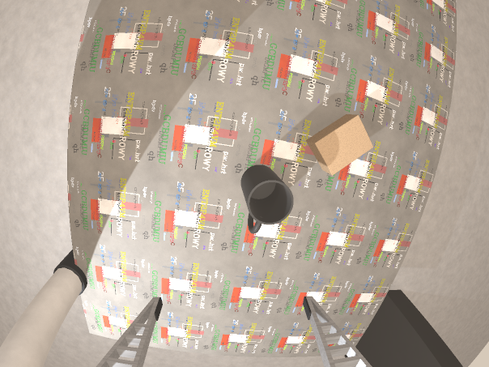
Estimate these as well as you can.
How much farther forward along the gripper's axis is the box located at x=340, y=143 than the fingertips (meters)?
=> 0.300 meters.
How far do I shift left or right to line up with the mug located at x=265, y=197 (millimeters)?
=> Right: 64 millimeters.
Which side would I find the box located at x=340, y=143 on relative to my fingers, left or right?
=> Right.
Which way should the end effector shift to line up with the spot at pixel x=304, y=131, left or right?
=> Right.
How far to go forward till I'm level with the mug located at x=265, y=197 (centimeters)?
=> 33.7 centimeters.
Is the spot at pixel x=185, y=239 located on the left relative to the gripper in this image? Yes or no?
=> Yes.
